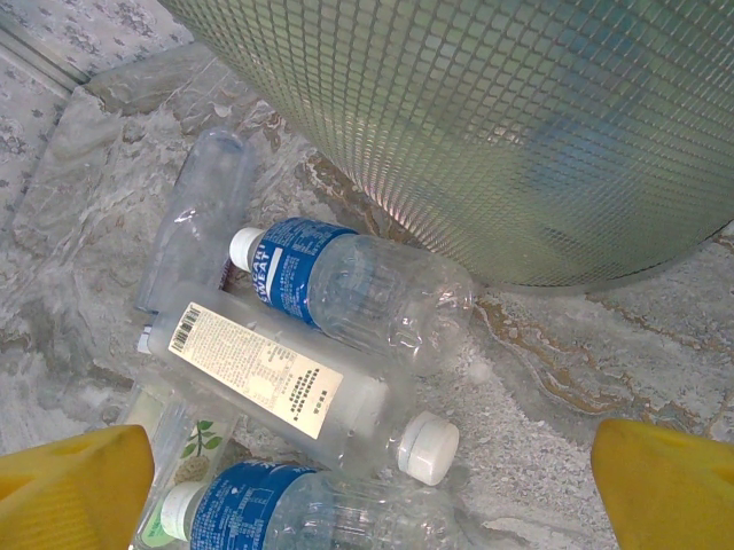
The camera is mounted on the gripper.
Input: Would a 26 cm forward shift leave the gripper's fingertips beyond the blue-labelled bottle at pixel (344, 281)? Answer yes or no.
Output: Yes.
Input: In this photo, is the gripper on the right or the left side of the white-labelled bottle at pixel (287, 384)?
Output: right
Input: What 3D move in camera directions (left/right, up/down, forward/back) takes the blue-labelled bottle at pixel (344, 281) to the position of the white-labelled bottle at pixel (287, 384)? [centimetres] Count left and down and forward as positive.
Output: (2.9, 5.3, -0.7)
